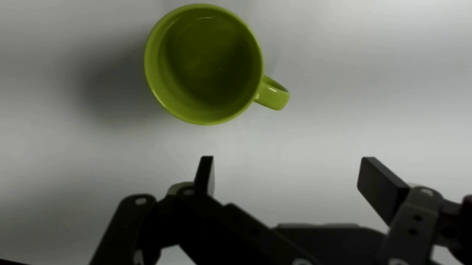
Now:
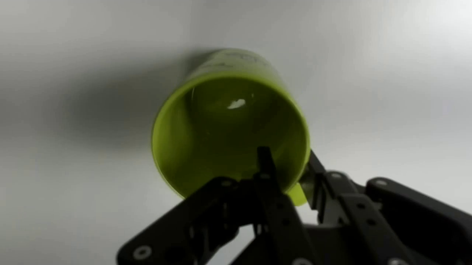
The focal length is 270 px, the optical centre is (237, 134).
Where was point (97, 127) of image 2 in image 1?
[97, 127]
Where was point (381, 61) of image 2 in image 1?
[300, 12]
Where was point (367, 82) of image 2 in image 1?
[295, 32]
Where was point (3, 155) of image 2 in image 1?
[31, 169]
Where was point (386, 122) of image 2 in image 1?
[322, 60]
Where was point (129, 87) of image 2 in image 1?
[113, 86]
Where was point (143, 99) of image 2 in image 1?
[127, 94]
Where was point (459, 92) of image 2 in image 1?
[371, 20]
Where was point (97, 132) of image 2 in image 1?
[98, 130]
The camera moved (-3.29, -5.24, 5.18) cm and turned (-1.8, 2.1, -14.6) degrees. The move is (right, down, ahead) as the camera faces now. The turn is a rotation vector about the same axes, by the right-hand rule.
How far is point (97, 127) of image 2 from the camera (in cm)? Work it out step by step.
In image 1: (97, 127)
Lens distortion: small
With the camera's turn undone = (97, 127) rotated by (1.8, -2.1, 14.6) degrees = (91, 81)
Parallax in y = 81 - 127 = -46 px
Pixels from centre = 81 - 134 = -53 px
Depth = (focal length × move down - pixels from centre × move ahead) / parallax = (270 × (-5.24) - (-53) × 5.18) / (-46) = (-1414.8 - (-274.54)) / (-46) = -1140.26 / (-46) = 24.8 cm
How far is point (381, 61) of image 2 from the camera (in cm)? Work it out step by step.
In image 1: (300, 12)
Lens distortion: small
With the camera's turn undone = (300, 12) rotated by (1.8, -2.1, 14.6) degrees = (320, 22)
Parallax in x = 320 - 381 = -61 px
Pixels from centre = 320 - 237 = 83 px
Depth = (focal length × move right - pixels from centre × move ahead) / parallax = (270 × (-3.29) - 83 × 5.18) / (-61) = (-888.3 - 429.94) / (-61) = -1318.24 / (-61) = 21.6 cm
